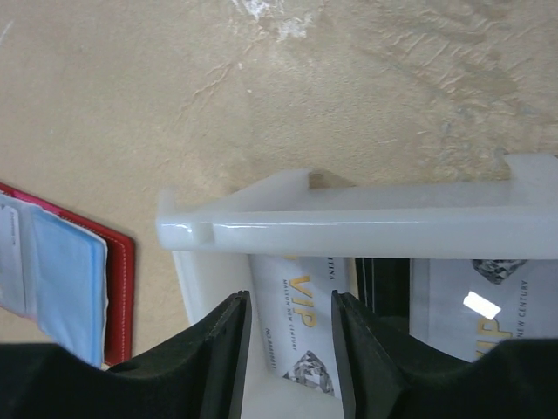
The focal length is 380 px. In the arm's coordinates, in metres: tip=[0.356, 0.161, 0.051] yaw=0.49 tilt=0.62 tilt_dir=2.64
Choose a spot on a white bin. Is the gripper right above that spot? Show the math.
White bin: at (500, 231)
Where the gripper would land: (312, 257)
Gap right in the image ≈ 0.063 m
Gap up in the image ≈ 0.042 m
Image right, in the arm's axes = (cos(yaw), sin(yaw)) = (cos(0.49), sin(0.49)) = (0.882, 0.471)
Image up, in the arm's axes = (-sin(yaw), cos(yaw)) = (-0.471, 0.882)
Move = gap right * image right + gap up * image up = 0.063 * (0.882, 0.471) + 0.042 * (-0.471, 0.882) = (0.036, 0.067) m
Target = tip + move = (0.356, 0.161) + (0.036, 0.067) = (0.392, 0.228) m
Distance to move = sqrt(0.036^2 + 0.067^2) = 0.076 m
Lined up (within 0.02 m)? 0.076 >= 0.02, so no
